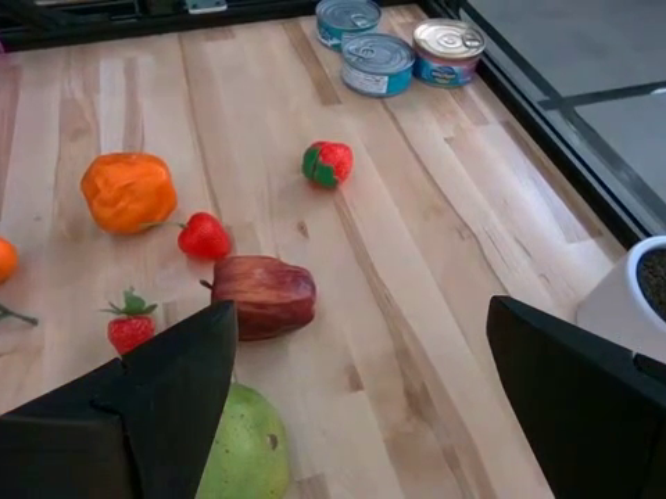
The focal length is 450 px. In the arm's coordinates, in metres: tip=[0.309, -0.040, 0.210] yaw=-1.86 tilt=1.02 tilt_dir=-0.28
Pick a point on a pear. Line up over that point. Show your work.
Pear: pixel (243, 444)
Going straight down, the gripper lands at: (351, 494)
Offset right in the picture ≈ -0.059 m
Offset up in the picture ≈ 0.013 m
Picture right, in the arm's axes = (cos(yaw), sin(yaw)) = (cos(-1.86), sin(-1.86)) = (-0.285, -0.958)
Picture up, in the arm's axes = (-sin(yaw), cos(yaw)) = (0.958, -0.285)
Move = offset right × picture right + offset up × picture up = -0.059 × (-0.285, -0.958) + 0.013 × (0.958, -0.285) = (0.029, 0.053) m
Target = tip + move = (0.309, -0.040) + (0.029, 0.053) = (0.338, 0.013) m
Length of the move = √(0.029² + 0.053²) = 0.060 m
Lined up to begin with (within 0.02 m)? 0.060 ≥ 0.02, so no
